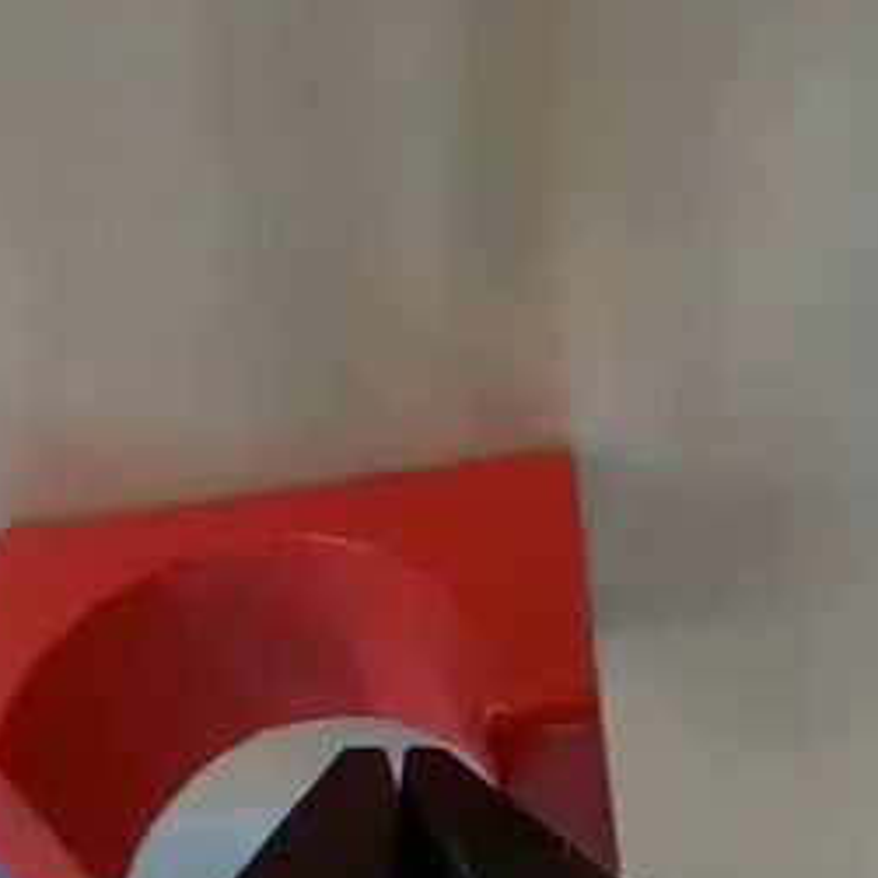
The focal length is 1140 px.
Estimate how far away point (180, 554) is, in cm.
11.1
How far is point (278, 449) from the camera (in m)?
0.109
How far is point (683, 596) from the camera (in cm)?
11.9
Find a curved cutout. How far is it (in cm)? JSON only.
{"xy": [218, 634], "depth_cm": 11.7}
